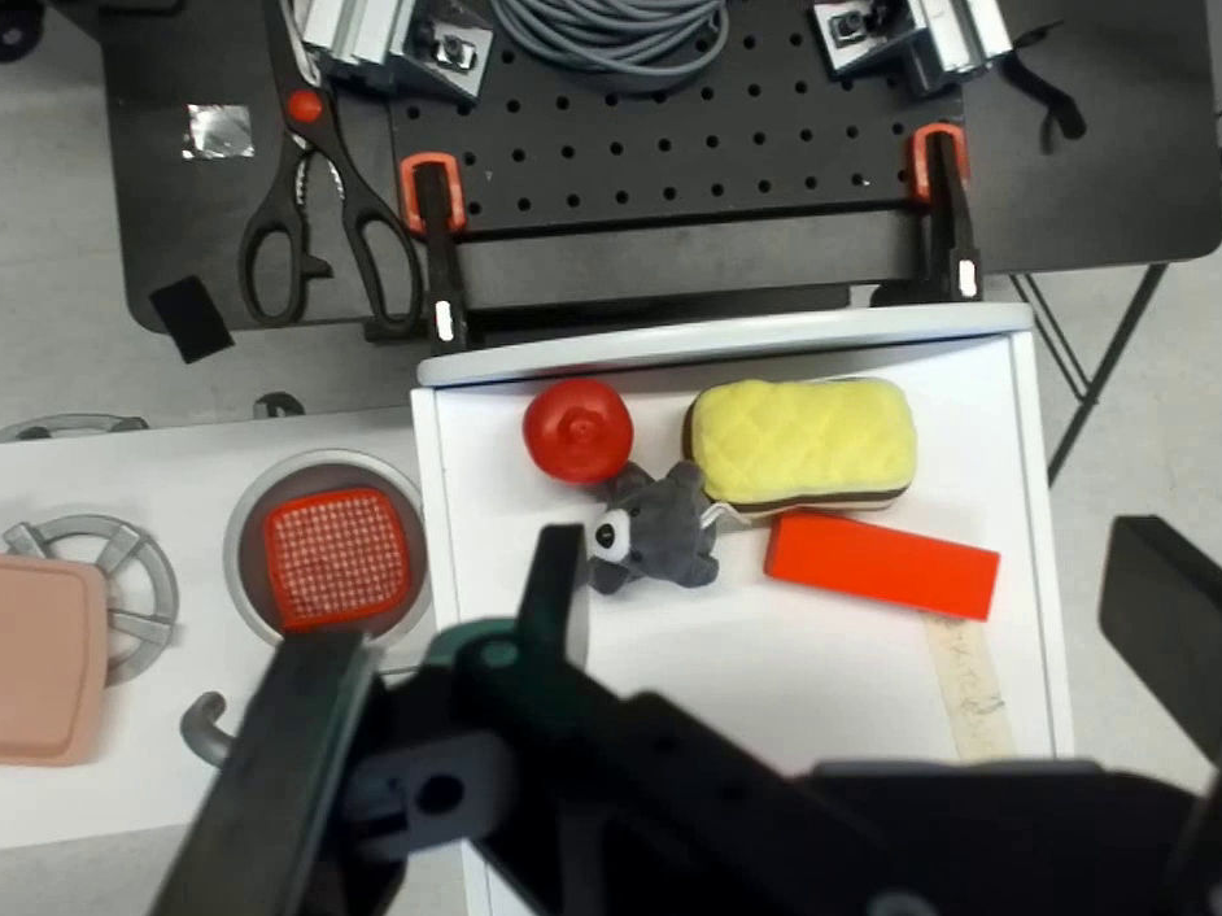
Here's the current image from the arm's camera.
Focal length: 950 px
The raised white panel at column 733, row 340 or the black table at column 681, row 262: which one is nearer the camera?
The raised white panel is the nearer one.
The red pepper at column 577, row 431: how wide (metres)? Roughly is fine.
Around 0.04 m, I'd say.
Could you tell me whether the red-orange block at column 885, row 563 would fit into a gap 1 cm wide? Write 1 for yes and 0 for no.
0
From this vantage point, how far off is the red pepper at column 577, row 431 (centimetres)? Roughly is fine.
Looks like 33 cm.
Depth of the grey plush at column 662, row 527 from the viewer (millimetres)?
Roughly 334 mm.
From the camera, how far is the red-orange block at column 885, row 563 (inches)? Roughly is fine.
It's 15 in away.
